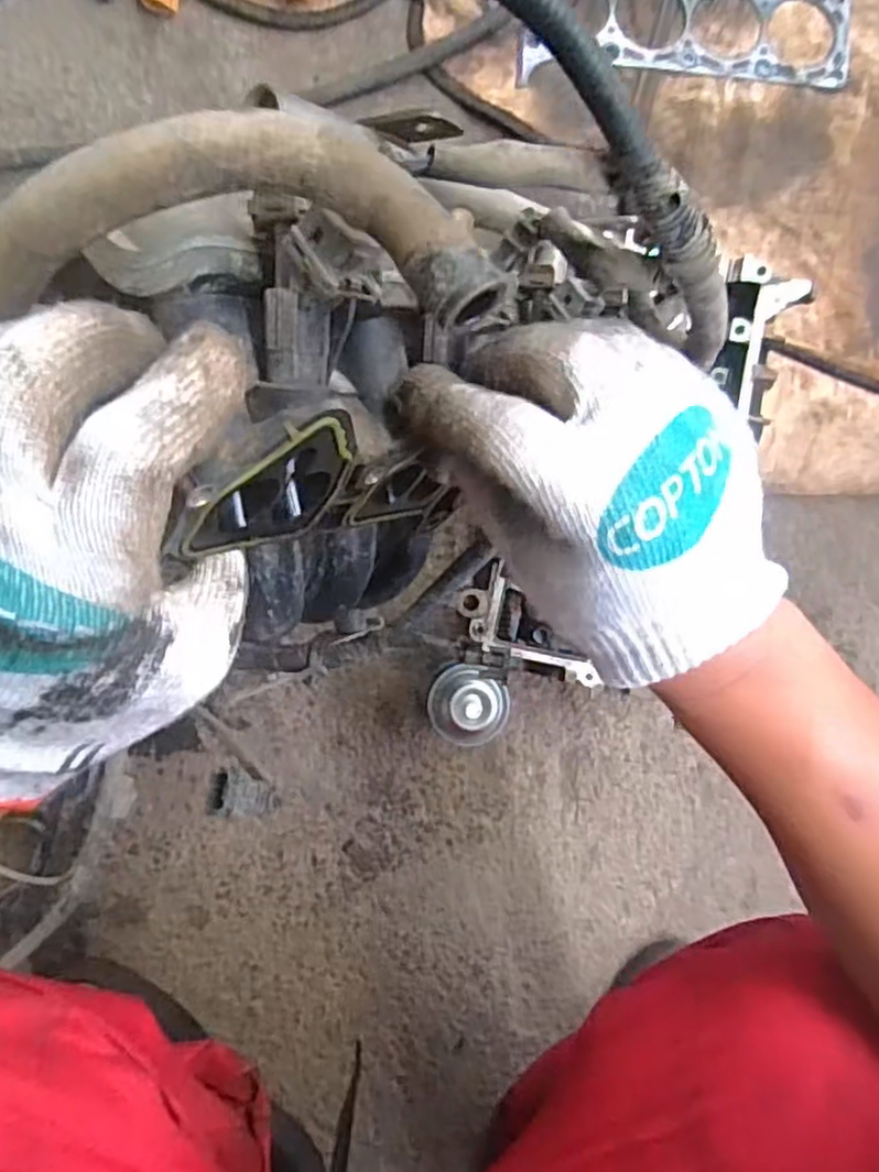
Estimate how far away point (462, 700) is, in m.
0.502
